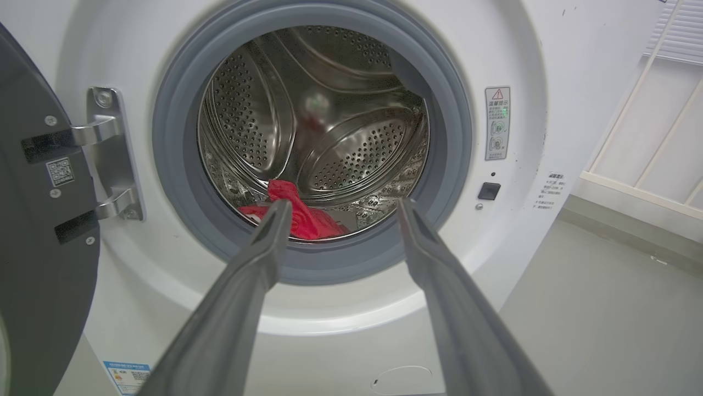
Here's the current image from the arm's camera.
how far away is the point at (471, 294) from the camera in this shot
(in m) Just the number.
0.064

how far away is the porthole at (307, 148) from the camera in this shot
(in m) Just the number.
0.686

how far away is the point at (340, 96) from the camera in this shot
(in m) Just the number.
0.634

